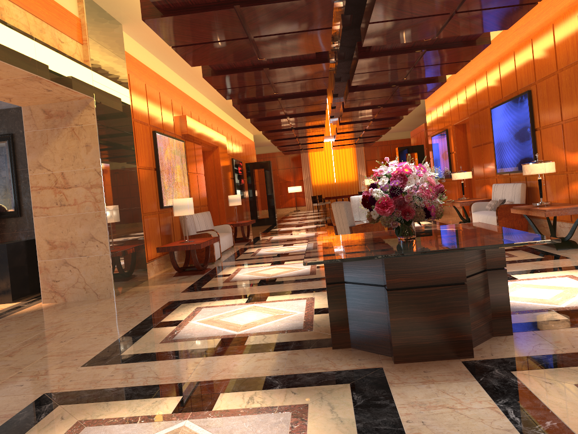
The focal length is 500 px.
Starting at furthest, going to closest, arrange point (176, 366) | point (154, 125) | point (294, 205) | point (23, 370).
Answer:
point (294, 205) → point (154, 125) → point (23, 370) → point (176, 366)

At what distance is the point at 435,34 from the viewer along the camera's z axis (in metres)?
7.44

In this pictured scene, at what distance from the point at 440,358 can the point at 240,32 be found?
15.4 feet

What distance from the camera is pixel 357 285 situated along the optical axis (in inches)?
142

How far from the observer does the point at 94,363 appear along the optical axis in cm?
398

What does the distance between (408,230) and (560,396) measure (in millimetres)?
1573

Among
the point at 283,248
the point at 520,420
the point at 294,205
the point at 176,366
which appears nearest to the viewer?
the point at 520,420

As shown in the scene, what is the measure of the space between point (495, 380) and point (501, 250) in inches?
42.2

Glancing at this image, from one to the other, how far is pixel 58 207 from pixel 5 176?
1.81 m

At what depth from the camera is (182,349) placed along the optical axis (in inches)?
162

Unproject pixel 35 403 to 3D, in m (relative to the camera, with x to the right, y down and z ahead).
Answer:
(-1.64, 1.34, 3.24)

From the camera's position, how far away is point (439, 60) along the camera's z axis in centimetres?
896

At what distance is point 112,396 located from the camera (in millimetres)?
3230

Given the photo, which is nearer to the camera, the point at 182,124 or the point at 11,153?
the point at 11,153

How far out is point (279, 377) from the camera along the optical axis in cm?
327

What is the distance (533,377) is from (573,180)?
5.88 m

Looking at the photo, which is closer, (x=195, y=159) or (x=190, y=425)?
(x=190, y=425)

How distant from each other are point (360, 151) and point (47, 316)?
85.2ft

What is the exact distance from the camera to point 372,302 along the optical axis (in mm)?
3523

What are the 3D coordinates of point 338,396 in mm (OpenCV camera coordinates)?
(288, 1147, 2880)

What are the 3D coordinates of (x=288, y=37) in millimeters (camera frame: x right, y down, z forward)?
(-4, -2157, 6778)

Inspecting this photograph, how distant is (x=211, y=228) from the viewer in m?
11.7

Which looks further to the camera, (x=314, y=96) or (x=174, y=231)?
(x=314, y=96)
